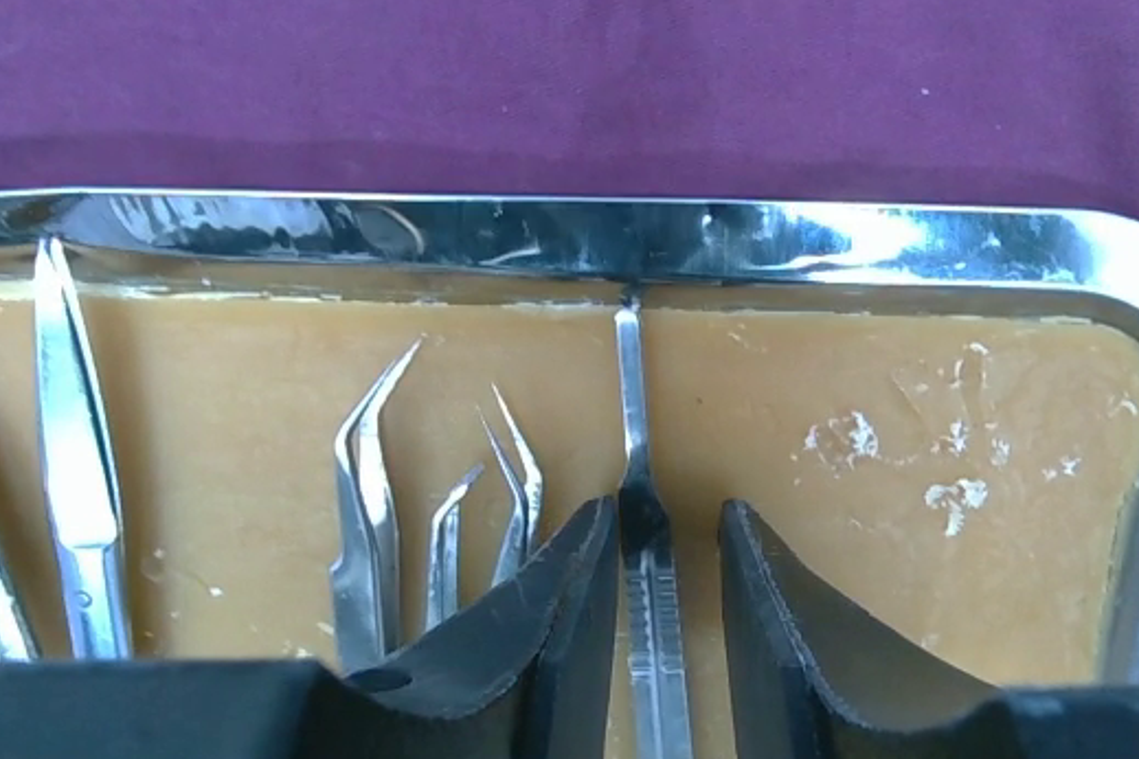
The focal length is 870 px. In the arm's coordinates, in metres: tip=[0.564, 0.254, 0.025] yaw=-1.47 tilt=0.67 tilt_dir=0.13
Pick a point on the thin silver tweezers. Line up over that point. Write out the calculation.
Thin silver tweezers: pixel (80, 492)
Spot straight below the gripper: (667, 521)
Gap right in the image: about -0.097 m
Gap up in the image: about 0.007 m
Image right, in the arm's axes = (cos(yaw), sin(yaw)) = (cos(-1.47), sin(-1.47)) = (0.101, -0.995)
Image up, in the arm's axes = (-sin(yaw), cos(yaw)) = (0.995, 0.101)
Move = gap right * image right + gap up * image up = -0.097 * (0.101, -0.995) + 0.007 * (0.995, 0.101) = (-0.003, 0.097) m
Goal = tip + move = (0.564, 0.254) + (-0.003, 0.097) = (0.561, 0.351) m
Distance to move = sqrt((-0.003)^2 + 0.097^2) = 0.097 m
Lined up before the move (within 0.02 m)? 0.097 >= 0.02, so no
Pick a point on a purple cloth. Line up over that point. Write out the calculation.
Purple cloth: pixel (1133, 47)
Spot straight below the gripper: (667, 521)
Gap right in the image: about 0.073 m
Gap up in the image: about 0.078 m
Image right, in the arm's axes = (cos(yaw), sin(yaw)) = (cos(-1.47), sin(-1.47)) = (0.101, -0.995)
Image up, in the arm's axes = (-sin(yaw), cos(yaw)) = (0.995, 0.101)
Move = gap right * image right + gap up * image up = 0.073 * (0.101, -0.995) + 0.078 * (0.995, 0.101) = (0.085, -0.065) m
Goal = tip + move = (0.564, 0.254) + (0.085, -0.065) = (0.649, 0.189) m
Distance to move = sqrt(0.085^2 + (-0.065)^2) = 0.107 m
Lined up before the move (within 0.02 m)? 0.107 >= 0.02, so no
